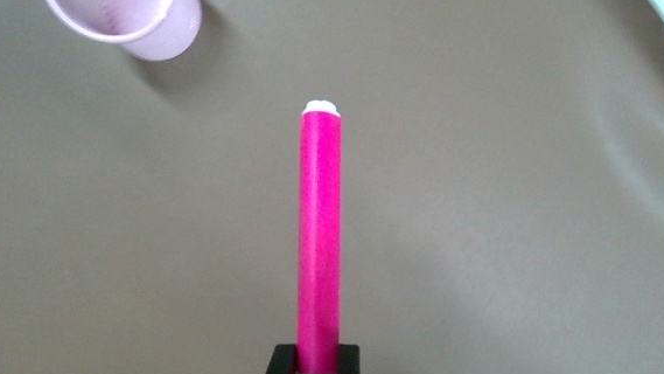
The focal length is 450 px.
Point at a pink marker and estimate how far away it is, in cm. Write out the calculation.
Position in the image: (319, 283)
Endpoints: (298, 294), (339, 295)
Size in the image = √((339 − 298)² + (295 − 294)²) = 41 px
Actual size ≈ 1.4 cm
Depth = focal length × actual size ÷ size in the image = 450 × 1.4 ÷ 41 = 15.4 cm
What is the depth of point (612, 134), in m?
0.451
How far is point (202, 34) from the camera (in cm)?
40.1
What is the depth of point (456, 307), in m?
0.471
